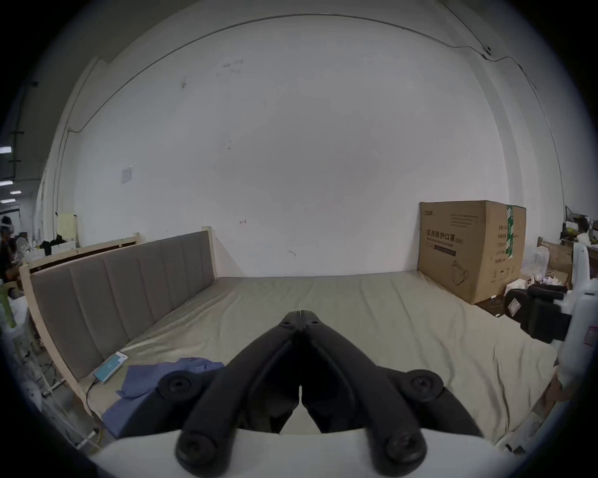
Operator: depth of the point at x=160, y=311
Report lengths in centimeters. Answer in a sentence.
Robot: The point at x=160, y=311 appears at a camera distance of 62.5 cm.
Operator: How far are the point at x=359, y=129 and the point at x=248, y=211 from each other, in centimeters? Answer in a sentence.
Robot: The distance of the point at x=359, y=129 from the point at x=248, y=211 is about 96.2 cm.
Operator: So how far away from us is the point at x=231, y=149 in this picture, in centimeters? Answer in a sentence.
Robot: The camera sees the point at x=231, y=149 at a depth of 111.1 cm.
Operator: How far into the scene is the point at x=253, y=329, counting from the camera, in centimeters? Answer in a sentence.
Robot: The depth of the point at x=253, y=329 is 61.4 cm.
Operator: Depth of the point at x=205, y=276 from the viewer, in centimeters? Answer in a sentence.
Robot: Relative to the camera, the point at x=205, y=276 sits at a depth of 106.8 cm.
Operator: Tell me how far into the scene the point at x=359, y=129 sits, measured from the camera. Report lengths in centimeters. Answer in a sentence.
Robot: The camera sees the point at x=359, y=129 at a depth of 102.5 cm.
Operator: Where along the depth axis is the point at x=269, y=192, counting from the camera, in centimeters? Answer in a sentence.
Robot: The distance between the camera and the point at x=269, y=192 comes out to 114.2 cm.
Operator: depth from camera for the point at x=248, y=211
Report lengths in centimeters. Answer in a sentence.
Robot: Relative to the camera, the point at x=248, y=211 sits at a depth of 117.1 cm.
